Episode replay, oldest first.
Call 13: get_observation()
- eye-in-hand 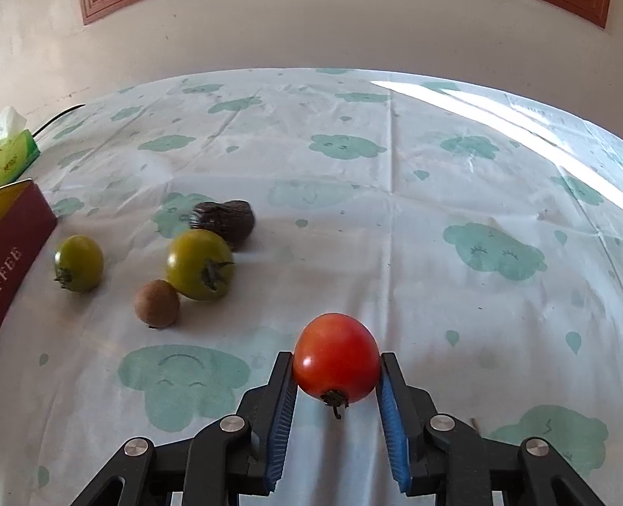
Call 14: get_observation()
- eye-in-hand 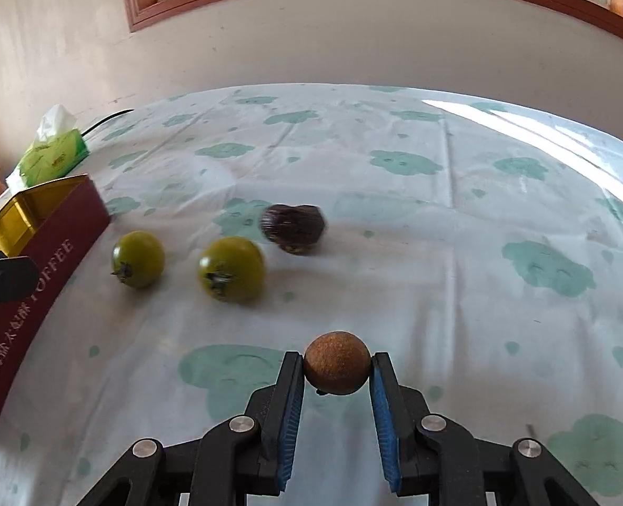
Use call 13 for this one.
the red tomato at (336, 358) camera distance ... 0.10 m
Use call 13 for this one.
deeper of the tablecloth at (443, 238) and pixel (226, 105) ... pixel (226, 105)
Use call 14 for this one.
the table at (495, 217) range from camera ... 0.21 m
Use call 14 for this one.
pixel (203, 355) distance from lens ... 0.15 m
